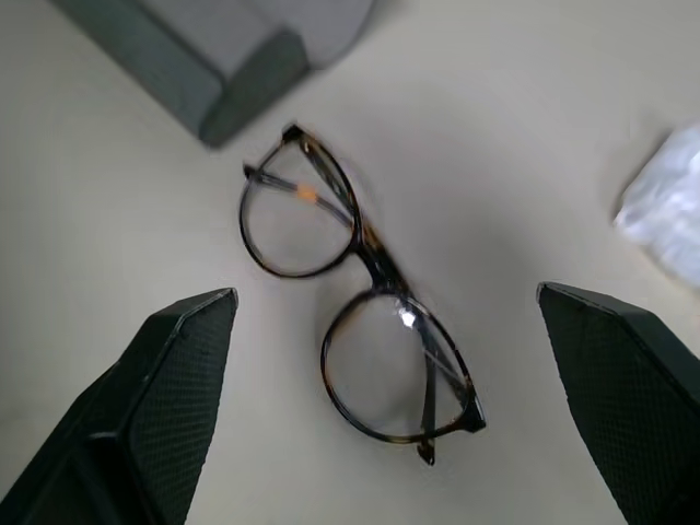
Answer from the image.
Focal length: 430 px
Depth-wise, of the spot at pixel (124, 426) and the spot at pixel (121, 34), the nearer is the spot at pixel (124, 426).
The range from the camera to the spot at pixel (272, 195) is 18.2 cm.
The spot at pixel (140, 105) sits 18.8 cm from the camera.
The image puts the spot at pixel (111, 83) at a depth of 19.0 cm.
Looking through the camera, the spot at pixel (559, 339) is about 9.2 cm away.
Measured from the camera, the spot at pixel (375, 368) is 16.5 cm away.
